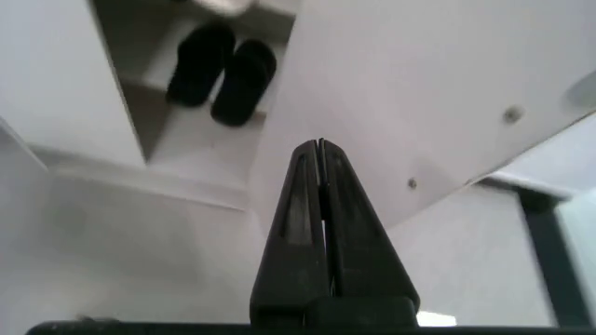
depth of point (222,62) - 60.2 cm
